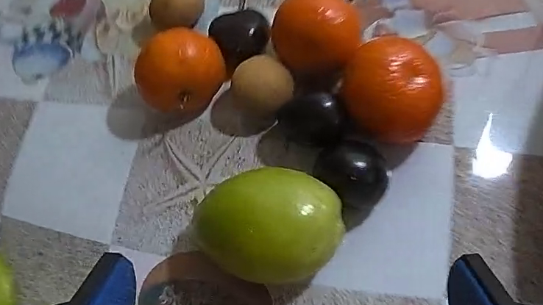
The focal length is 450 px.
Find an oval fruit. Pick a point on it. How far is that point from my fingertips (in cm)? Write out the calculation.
Where the fingertips would meet: pixel (291, 262), depth ≈ 12.9 cm
Oval fruit: pixel (271, 224), depth ≈ 13.8 cm
Forward = object depth − fingertip depth = 13.8 − 12.9 = 0.9 cm
Right of the fingertips ≈ -0.6 cm
Down from the fingertips ≈ -1.0 cm
Straight-line distance = √(forward² + right² + down²) = √(0.9² + (-0.6)² + (-1.0)²) = 1.5 cm
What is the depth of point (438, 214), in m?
0.165
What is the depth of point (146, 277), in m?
0.168
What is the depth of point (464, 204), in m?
0.166
